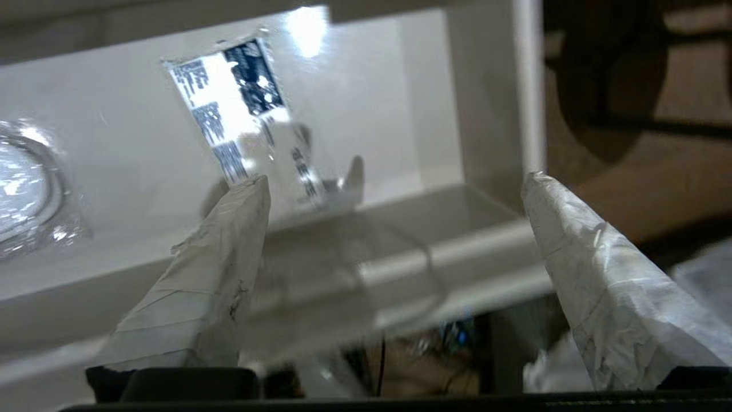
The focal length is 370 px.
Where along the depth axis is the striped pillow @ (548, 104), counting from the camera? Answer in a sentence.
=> I don't see the striped pillow anywhere in the frame.
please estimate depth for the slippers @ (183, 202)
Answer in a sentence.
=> I don't see the slippers anywhere in the frame.
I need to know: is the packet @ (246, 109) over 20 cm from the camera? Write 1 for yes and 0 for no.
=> 1
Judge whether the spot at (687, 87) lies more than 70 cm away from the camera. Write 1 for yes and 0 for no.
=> 1
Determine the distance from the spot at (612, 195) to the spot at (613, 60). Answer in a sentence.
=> The distance separating the spot at (612, 195) and the spot at (613, 60) is roughly 35.9 cm.
